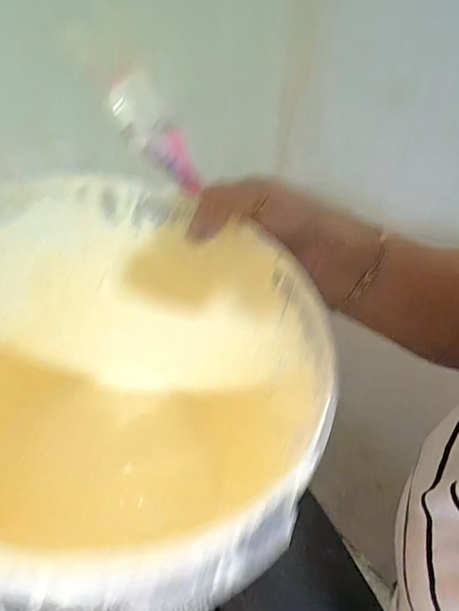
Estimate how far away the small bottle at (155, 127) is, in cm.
25.2
